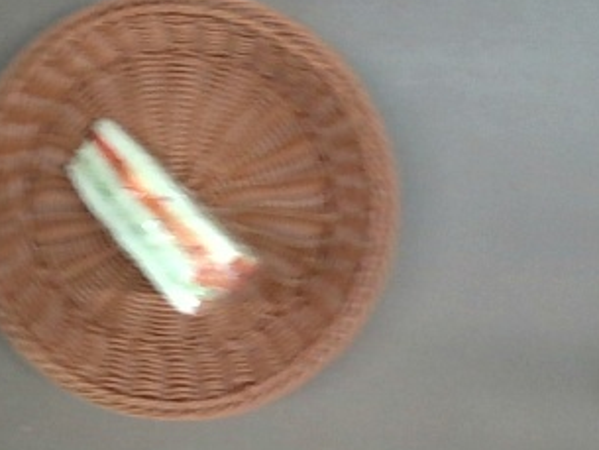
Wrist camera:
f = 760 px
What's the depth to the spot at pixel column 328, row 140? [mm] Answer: 545 millimetres.
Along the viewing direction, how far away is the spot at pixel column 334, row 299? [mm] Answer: 550 millimetres.
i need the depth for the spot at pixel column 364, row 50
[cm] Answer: 55.8 centimetres.
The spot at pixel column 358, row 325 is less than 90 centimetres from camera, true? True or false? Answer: True.
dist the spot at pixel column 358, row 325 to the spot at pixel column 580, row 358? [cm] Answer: 19.2 centimetres.
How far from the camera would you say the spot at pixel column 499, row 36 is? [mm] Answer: 570 millimetres.
